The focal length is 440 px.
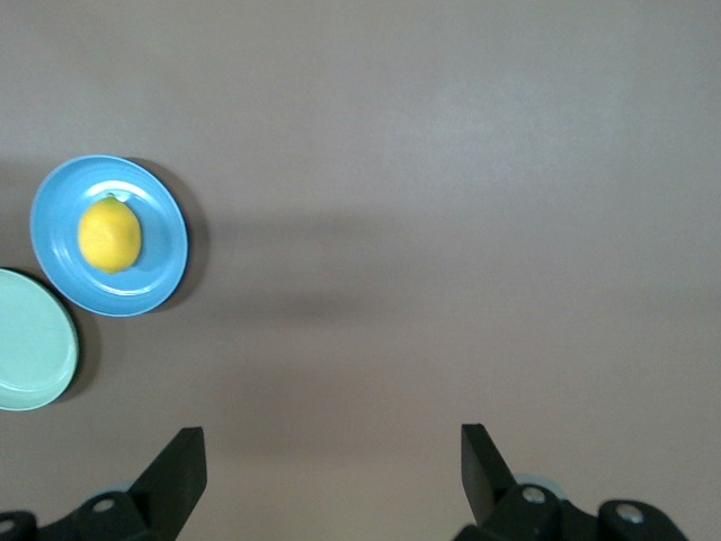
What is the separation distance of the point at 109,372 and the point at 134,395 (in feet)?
0.148

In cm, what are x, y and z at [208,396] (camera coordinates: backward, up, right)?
(-58.3, -16.6, -20.7)

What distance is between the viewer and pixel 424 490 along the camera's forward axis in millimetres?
583

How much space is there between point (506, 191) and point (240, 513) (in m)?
0.566

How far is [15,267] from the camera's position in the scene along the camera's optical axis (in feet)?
1.866

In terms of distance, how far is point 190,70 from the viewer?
0.497 metres

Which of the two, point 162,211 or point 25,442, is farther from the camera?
point 25,442

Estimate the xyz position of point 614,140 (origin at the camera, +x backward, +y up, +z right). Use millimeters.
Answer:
(-472, 144, 275)

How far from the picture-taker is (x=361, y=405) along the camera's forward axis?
0.565m

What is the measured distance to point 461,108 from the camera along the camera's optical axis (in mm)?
480

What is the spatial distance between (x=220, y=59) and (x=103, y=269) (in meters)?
0.278

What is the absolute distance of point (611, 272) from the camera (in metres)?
0.502

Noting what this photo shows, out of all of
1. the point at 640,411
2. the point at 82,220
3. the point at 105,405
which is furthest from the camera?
the point at 105,405

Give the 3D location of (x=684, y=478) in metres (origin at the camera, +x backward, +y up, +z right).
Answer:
(-0.546, -0.260, 0.406)

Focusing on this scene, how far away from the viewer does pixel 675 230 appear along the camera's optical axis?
486 mm

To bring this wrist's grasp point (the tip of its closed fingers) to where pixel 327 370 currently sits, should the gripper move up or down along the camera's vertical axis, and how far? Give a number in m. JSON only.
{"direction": "down", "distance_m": 0.066}

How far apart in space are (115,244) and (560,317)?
52.3 centimetres

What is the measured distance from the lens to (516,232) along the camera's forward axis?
50.2cm

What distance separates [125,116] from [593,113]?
534mm

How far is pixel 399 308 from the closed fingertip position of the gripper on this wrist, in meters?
0.374

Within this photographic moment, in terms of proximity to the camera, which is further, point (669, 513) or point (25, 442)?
point (25, 442)

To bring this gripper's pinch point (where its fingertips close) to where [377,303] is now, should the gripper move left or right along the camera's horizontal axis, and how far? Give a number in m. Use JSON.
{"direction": "right", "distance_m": 0.029}

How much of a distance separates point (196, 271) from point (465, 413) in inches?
15.18

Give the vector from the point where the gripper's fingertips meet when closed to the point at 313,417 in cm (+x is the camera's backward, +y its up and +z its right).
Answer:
(-41.1, -13.2, -5.5)

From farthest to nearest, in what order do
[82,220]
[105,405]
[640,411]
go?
[105,405]
[640,411]
[82,220]

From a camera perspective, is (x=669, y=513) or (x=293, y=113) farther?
(x=669, y=513)

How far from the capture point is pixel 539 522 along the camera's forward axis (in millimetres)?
95
